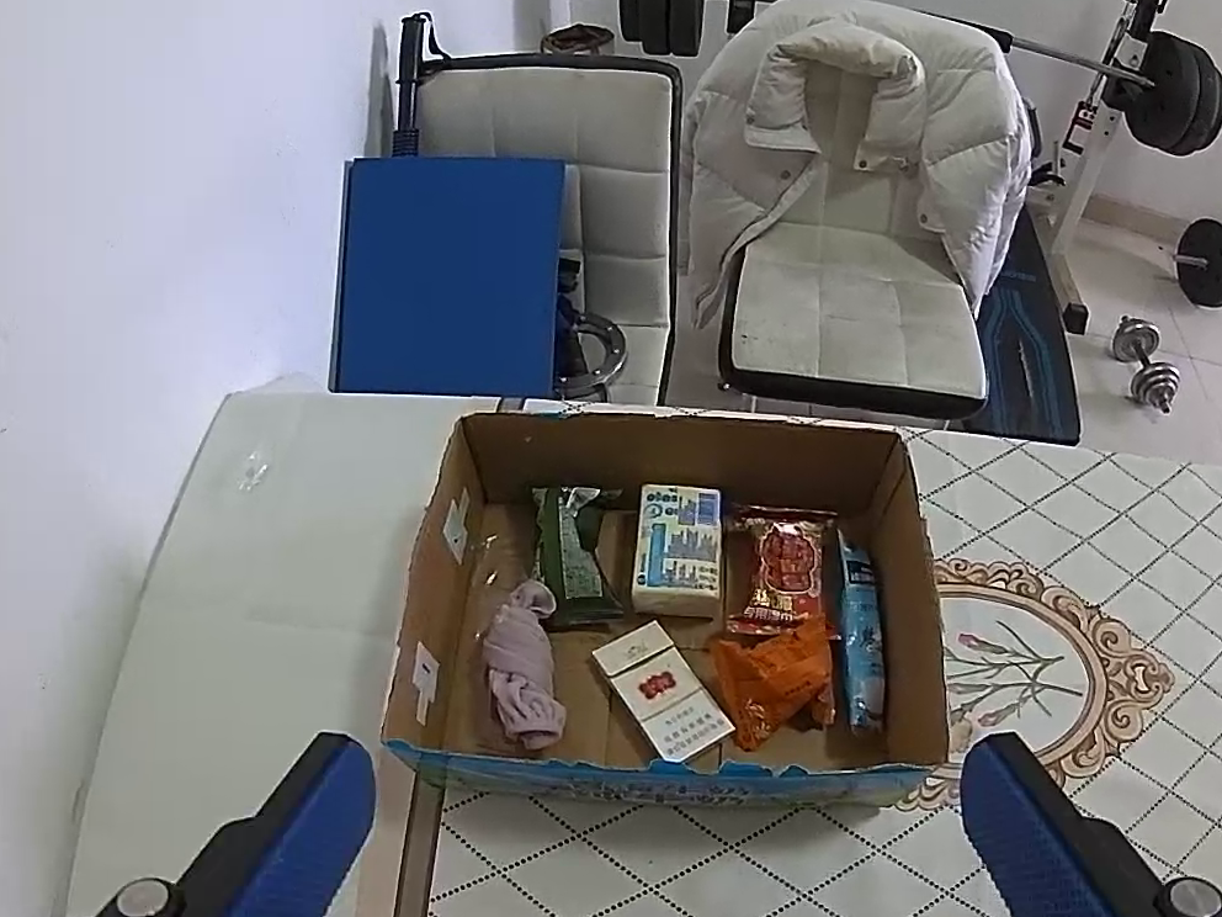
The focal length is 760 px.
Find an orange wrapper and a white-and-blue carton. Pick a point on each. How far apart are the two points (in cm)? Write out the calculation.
Orange wrapper: pixel (772, 680), depth ≈ 48.1 cm
White-and-blue carton: pixel (675, 547), depth ≈ 54.5 cm
Offset in the image plane ≈ 10.5 cm
Depth offset = 54.5 − 48.1 = 6.4 cm
Straight-line distance = √(offset in the image plane² + depth offset²) = √(10.5² + 6.4²) = 12.3 cm
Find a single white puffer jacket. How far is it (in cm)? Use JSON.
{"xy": [971, 132], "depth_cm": 104.0}
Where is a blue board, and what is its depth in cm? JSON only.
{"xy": [449, 274], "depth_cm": 91.2}
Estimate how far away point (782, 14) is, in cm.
98.6
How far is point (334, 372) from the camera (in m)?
0.92
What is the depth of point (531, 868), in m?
0.47
